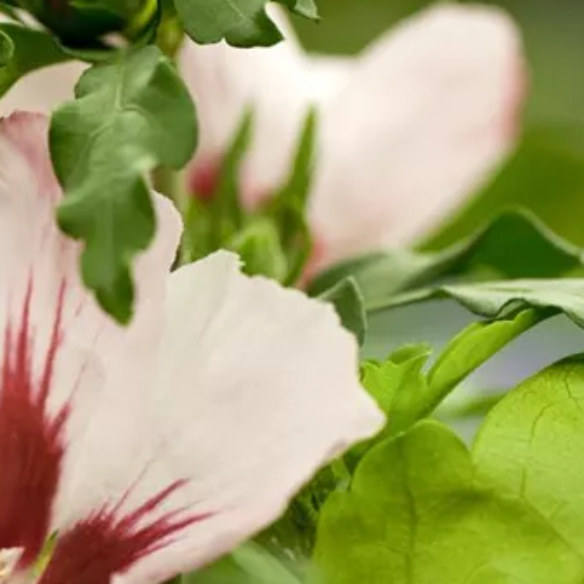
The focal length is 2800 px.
Of point [224, 446] and point [234, 136], the camera is closer to point [224, 446].
By my estimate, the lobed leaf @ [120, 165] is 26 centimetres from the camera.
The distance between the camera and point [165, 149] comes out to 26 centimetres.
The estimated depth of point [278, 331] from the camera is 26 centimetres.
